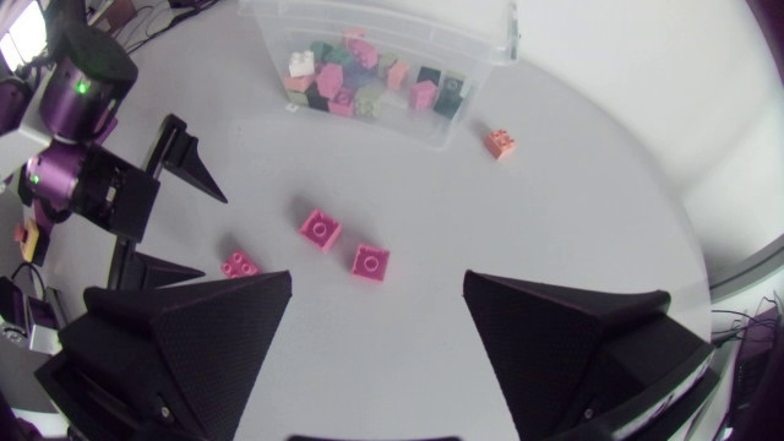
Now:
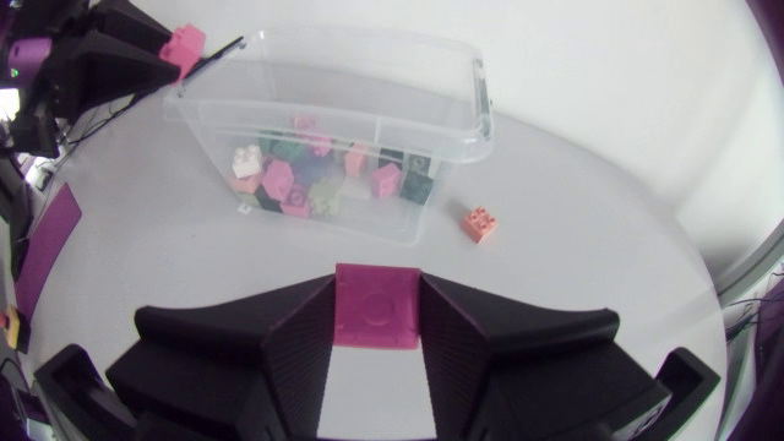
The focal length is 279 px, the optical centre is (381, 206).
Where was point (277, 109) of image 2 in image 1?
[351, 11]
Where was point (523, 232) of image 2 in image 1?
[538, 159]
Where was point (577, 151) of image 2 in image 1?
[595, 109]
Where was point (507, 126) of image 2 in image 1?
[533, 74]
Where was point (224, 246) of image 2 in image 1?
[269, 138]
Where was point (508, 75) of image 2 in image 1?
[539, 29]
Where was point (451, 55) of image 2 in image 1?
out of view
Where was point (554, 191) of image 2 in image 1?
[569, 135]
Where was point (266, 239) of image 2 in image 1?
[310, 133]
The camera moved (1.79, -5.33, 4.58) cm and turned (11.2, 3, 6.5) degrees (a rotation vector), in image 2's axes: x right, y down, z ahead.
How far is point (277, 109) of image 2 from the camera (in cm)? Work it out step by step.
Same point in image 1: (351, 11)
Lens distortion: too large to triangulate
Estimated depth ≈ 16.8 cm
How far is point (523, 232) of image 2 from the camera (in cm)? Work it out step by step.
Same point in image 1: (538, 159)
Lens distortion: too large to triangulate
Estimated depth ≈ 32.6 cm
